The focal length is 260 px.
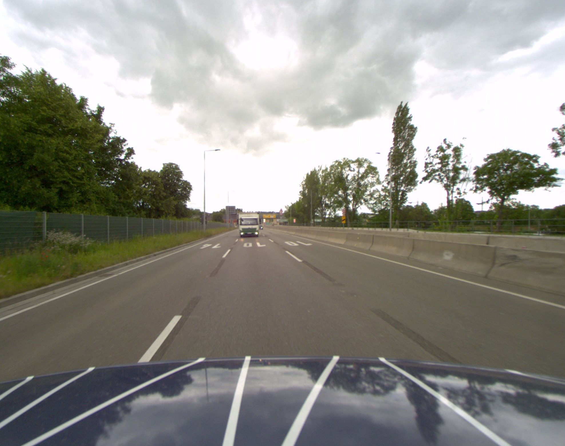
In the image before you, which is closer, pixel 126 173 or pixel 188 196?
pixel 126 173

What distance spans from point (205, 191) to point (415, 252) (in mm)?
27291

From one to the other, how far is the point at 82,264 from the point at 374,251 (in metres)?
12.9

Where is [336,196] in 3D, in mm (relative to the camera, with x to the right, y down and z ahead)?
(14244, -7233, 75980)

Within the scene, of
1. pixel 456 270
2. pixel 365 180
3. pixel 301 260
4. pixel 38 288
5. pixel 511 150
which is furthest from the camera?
pixel 365 180

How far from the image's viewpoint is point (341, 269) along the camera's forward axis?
31.0 ft

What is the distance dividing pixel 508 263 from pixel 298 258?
726 centimetres

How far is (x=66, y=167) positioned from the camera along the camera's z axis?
1666 centimetres

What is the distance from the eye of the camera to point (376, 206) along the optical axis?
171 feet

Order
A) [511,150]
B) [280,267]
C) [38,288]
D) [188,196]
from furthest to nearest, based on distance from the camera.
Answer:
1. [188,196]
2. [511,150]
3. [280,267]
4. [38,288]

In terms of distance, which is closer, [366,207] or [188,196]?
[188,196]

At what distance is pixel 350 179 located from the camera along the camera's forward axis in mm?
62894

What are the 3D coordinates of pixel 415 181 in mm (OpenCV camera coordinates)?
(20090, -6365, 43861)

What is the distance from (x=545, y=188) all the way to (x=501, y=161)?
448cm

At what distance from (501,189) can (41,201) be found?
41.4m

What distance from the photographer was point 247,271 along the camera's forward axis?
9.10 meters

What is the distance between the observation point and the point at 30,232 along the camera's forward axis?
9.14 m

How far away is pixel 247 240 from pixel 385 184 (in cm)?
3651

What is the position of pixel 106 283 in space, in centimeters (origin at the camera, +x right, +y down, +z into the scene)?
(-542, 185, 729)

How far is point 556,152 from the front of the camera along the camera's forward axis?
77.5 feet

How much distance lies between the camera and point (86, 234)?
1273 centimetres

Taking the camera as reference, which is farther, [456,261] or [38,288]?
[456,261]

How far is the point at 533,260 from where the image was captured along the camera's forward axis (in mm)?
6396
